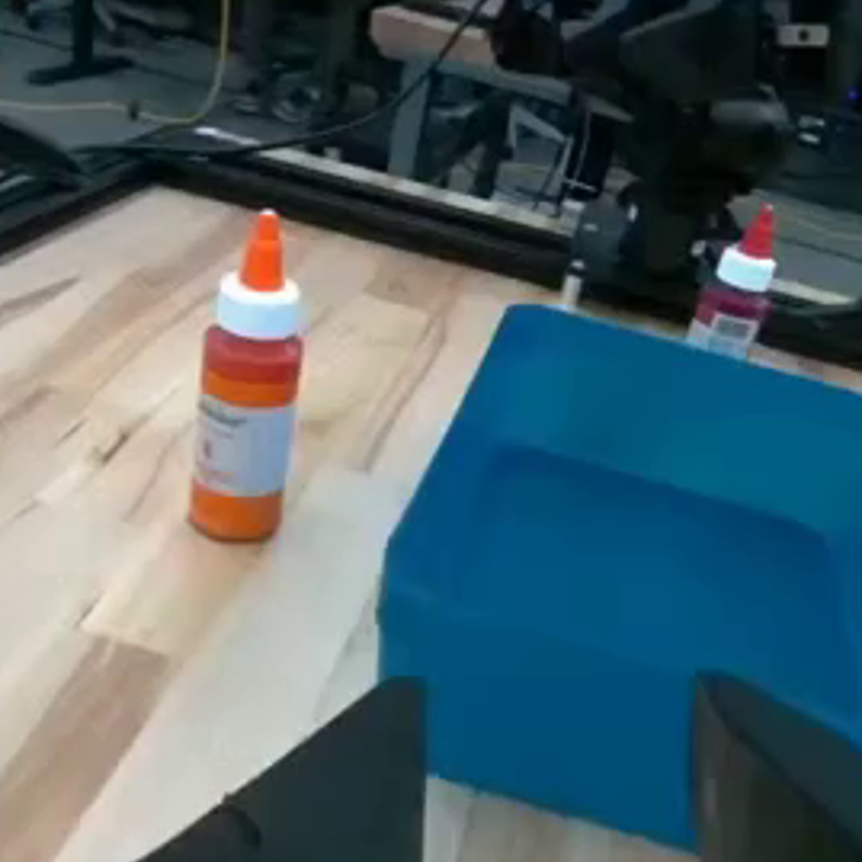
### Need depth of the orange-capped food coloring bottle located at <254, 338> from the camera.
0.351 m.

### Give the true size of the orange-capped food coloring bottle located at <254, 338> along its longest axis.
0.120 m.

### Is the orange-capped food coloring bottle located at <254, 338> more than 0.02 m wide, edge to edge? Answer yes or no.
Yes.

